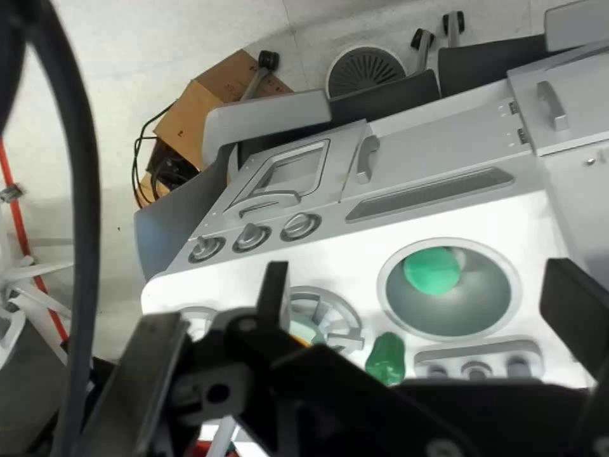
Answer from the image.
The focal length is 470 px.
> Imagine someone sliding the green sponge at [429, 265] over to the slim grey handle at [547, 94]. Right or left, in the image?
right
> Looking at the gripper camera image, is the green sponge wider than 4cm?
yep
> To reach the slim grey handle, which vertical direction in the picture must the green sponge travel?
up
